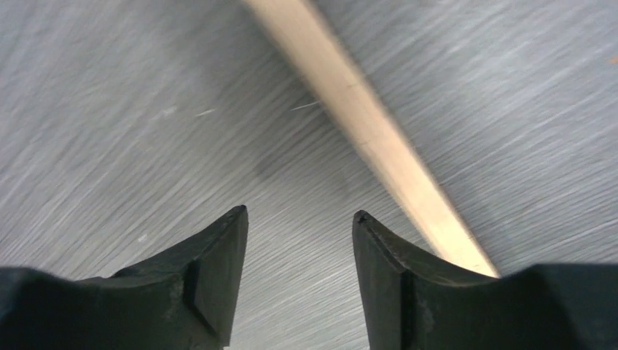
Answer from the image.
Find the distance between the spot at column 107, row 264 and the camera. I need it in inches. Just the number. 8.1
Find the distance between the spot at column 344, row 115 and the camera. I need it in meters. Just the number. 0.143
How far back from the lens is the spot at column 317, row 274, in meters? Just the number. 0.191
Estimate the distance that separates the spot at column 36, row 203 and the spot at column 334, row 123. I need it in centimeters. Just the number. 18.4
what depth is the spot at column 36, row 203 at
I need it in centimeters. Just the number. 18.7
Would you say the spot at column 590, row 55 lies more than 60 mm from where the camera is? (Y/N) Y
